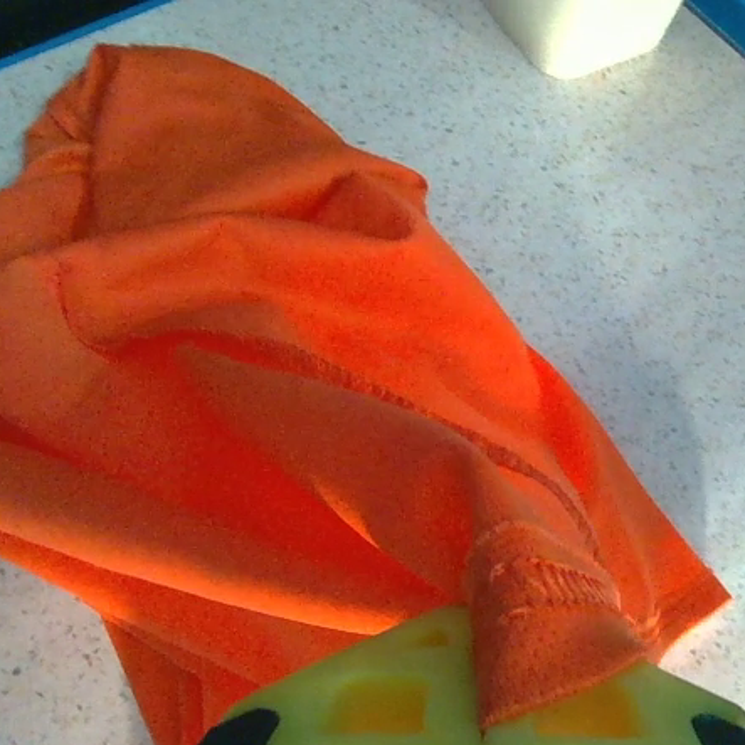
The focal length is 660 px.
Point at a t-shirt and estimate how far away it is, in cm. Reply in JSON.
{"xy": [271, 354], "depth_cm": 27.7}
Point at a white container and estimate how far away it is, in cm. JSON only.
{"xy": [586, 27], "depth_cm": 42.4}
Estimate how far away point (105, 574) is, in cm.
26.2
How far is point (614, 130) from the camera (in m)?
0.449
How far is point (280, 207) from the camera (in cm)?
33.9
